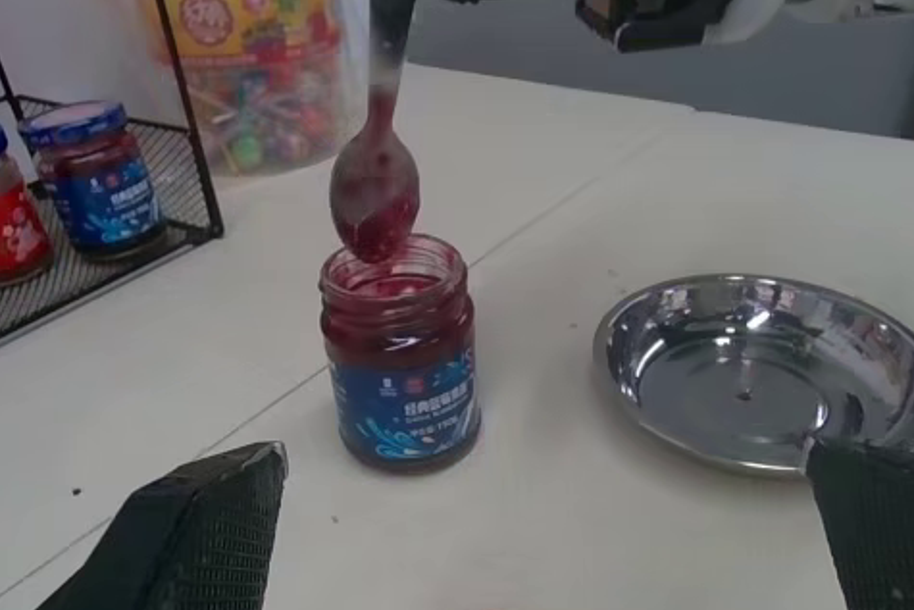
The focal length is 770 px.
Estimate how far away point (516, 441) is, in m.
0.314
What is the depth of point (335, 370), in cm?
27.9
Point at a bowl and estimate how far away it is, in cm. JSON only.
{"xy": [743, 368], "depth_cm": 33.9}
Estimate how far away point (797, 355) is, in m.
0.342
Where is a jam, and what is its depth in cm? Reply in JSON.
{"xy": [397, 314], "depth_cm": 25.7}
